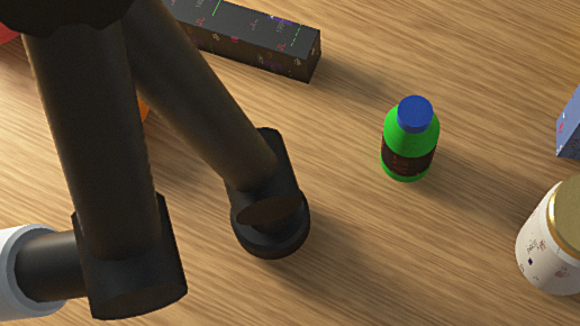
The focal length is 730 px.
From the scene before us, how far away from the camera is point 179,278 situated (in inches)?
16.12

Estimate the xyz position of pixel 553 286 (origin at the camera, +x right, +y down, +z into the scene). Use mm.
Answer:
(226, 106, 603)

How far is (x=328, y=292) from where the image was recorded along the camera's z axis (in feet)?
2.12

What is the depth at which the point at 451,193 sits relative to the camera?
2.212ft

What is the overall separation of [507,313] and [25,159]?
47.0 cm

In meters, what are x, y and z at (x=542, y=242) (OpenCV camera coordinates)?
(0.201, 0.063, 0.562)

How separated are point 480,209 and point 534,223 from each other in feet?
0.30

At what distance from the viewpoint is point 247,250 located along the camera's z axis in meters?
0.65

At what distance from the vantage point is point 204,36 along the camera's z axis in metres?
0.72

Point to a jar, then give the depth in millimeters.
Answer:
(578,233), 534 millimeters

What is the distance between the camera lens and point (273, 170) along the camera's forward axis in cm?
53.4

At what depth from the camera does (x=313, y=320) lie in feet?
2.09

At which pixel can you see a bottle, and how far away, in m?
(409, 139), 0.610 m

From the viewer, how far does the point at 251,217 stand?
1.829 ft
